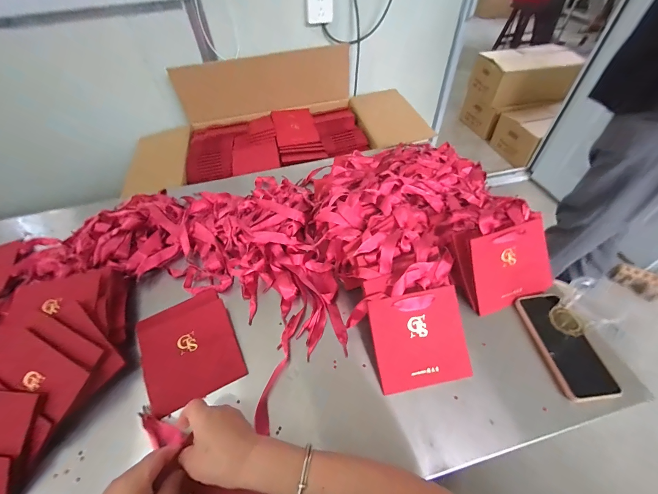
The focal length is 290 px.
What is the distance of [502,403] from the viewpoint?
1.406 ft

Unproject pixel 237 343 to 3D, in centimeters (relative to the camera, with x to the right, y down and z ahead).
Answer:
(-15.2, 16.2, 48.9)

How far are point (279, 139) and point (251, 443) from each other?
860 mm

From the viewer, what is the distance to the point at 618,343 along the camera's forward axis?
4.441ft

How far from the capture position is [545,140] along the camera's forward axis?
1776 mm

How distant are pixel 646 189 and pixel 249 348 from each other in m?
1.126

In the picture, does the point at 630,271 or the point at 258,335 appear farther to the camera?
the point at 630,271

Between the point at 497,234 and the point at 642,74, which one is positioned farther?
the point at 642,74

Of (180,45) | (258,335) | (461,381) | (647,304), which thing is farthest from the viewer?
(647,304)

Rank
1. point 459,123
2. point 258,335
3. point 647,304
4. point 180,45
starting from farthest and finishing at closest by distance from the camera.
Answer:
point 459,123 > point 647,304 > point 180,45 > point 258,335

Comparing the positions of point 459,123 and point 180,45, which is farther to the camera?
point 459,123

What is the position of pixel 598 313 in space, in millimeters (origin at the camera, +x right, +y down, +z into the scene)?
(1354, 332, 1469)

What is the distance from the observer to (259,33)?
0.978m

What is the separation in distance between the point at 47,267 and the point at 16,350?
21.8cm

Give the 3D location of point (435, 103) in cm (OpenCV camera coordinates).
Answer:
(50.3, -67.6, 137.9)

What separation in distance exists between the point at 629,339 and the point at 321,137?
5.443ft

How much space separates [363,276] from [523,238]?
281mm

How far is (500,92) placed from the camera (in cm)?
199.7

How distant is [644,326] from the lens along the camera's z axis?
133.9cm

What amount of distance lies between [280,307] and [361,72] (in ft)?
3.335

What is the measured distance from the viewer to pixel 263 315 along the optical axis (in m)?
0.521

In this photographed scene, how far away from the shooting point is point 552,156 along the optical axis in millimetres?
1706

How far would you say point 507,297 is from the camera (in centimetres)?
51.2
